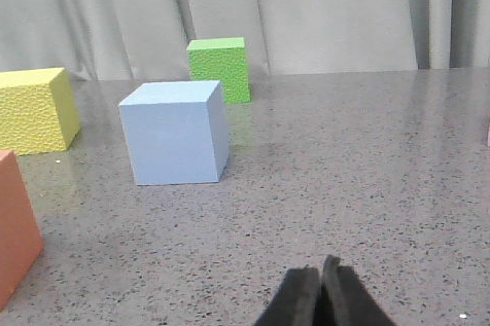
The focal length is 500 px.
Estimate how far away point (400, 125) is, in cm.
46.9
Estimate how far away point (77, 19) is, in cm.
66.7
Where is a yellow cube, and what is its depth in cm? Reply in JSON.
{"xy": [31, 109], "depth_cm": 42.5}
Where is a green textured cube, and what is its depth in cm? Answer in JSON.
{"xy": [218, 68], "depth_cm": 54.3}
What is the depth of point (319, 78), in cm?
65.3
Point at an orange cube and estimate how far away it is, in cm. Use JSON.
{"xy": [10, 229], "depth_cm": 26.2}
